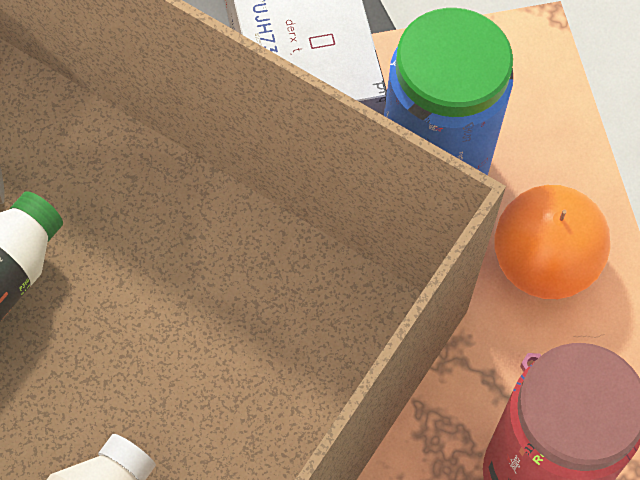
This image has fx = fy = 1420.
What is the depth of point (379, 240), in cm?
84.5
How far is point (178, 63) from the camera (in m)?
0.809
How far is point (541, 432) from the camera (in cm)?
69.5
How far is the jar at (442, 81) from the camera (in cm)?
79.7
